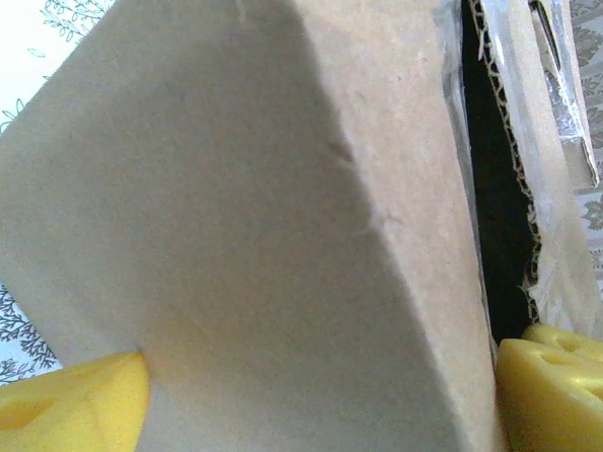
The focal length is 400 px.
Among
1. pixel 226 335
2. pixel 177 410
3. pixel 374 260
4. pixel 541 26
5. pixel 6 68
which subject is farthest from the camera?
pixel 541 26

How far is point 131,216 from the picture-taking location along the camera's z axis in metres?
0.076

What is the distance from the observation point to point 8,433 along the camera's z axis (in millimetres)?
62

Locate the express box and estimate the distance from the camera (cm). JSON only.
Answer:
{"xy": [265, 212], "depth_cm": 5.7}

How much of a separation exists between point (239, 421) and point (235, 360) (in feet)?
0.062

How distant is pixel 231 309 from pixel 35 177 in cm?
6.1

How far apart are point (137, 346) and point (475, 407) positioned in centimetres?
7.7

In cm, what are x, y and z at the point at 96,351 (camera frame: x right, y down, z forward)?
(-6.1, 3.8, 11.9)

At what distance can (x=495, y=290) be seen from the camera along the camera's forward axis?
0.316ft

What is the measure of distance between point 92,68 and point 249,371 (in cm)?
6.0

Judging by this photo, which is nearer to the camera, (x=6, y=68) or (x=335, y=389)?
(x=335, y=389)

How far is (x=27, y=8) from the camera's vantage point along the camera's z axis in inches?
6.56

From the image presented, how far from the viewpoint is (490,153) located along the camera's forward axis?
0.093m

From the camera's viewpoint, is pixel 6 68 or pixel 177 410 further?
pixel 6 68

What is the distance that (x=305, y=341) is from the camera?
0.065 m

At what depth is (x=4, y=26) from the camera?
15.9 centimetres

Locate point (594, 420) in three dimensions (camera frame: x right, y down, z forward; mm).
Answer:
(45, 30, 60)

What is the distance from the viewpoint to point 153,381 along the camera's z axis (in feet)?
0.331
